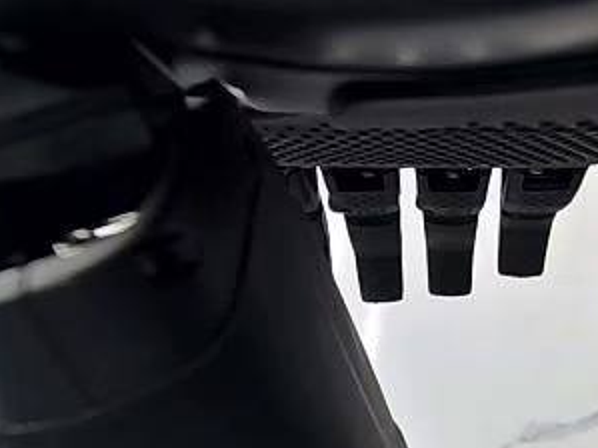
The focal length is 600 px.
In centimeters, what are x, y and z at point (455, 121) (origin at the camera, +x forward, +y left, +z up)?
(6.8, -1.8, 1.2)

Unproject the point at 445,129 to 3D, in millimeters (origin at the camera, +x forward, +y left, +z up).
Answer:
(75, -18, 12)

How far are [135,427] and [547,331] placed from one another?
0.50m

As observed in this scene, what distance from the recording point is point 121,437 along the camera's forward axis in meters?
0.06

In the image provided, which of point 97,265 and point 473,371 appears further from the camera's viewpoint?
point 473,371

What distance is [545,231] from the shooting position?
0.524 feet

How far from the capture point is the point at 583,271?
0.51 m

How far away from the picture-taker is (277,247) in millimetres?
63

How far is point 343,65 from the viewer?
0.06 m

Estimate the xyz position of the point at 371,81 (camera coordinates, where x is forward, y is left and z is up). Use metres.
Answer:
(0.059, -0.007, 0.014)

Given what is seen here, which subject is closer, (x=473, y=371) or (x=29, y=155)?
(x=29, y=155)

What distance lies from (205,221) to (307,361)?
0.71 inches

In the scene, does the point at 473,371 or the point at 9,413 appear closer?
the point at 9,413

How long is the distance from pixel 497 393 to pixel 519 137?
0.45m

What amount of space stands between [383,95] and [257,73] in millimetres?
12

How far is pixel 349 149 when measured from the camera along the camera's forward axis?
0.294ft

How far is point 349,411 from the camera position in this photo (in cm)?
6.7

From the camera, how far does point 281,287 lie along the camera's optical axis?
62mm

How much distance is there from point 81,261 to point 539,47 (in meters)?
0.04

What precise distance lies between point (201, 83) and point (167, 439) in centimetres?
3.2

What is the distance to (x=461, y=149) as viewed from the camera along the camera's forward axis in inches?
3.42
